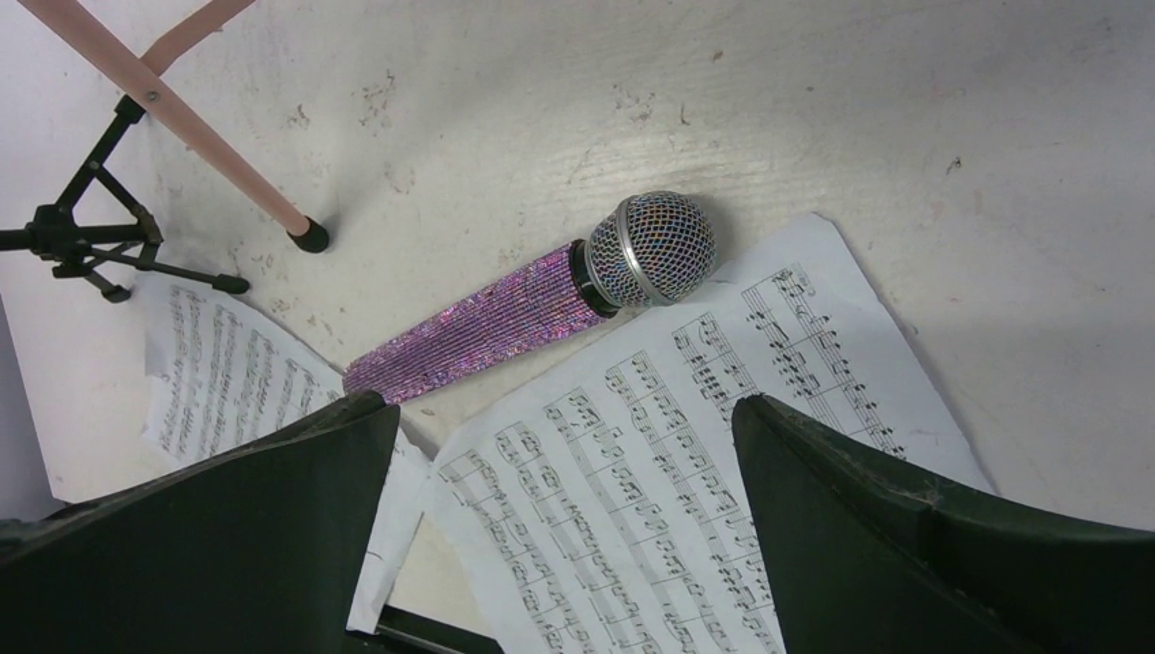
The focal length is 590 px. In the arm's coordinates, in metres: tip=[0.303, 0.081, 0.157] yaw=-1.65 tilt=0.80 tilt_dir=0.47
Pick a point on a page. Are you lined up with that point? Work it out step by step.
Page: at (591, 507)
Going straight down, the gripper lands at: (715, 304)
Error right in the image ≈ -0.064 m
Error up in the image ≈ -0.122 m
Image right, in the arm's axes = (cos(yaw), sin(yaw)) = (cos(-1.65), sin(-1.65)) = (-0.079, -0.997)
Image up, in the arm's axes = (-sin(yaw), cos(yaw)) = (0.997, -0.079)
Move = error right × image right + error up × image up = -0.064 × (-0.079, -0.997) + (-0.122) × (0.997, -0.079) = (-0.117, 0.073) m
New position = tip + move = (0.303, 0.081) + (-0.117, 0.073) = (0.186, 0.154) m
Length of the move = √((-0.117)² + 0.073²) = 0.138 m
Lined up (within 0.02 m)? 0.138 ≥ 0.02, so no
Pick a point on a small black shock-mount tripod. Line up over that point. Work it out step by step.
Small black shock-mount tripod: at (61, 241)
Going straight down, the gripper lands at: (715, 304)
Error right in the image ≈ -0.433 m
Error up in the image ≈ 0.019 m
Image right, in the arm's axes = (cos(yaw), sin(yaw)) = (cos(-1.65), sin(-1.65)) = (-0.079, -0.997)
Image up, in the arm's axes = (-sin(yaw), cos(yaw)) = (0.997, -0.079)
Move = error right × image right + error up × image up = -0.433 × (-0.079, -0.997) + 0.019 × (0.997, -0.079) = (0.053, 0.430) m
New position = tip + move = (0.303, 0.081) + (0.053, 0.430) = (0.356, 0.511) m
Length of the move = √(0.053² + 0.430²) = 0.433 m
Lined up before the move (within 0.02 m)? 0.433 ≥ 0.02, so no
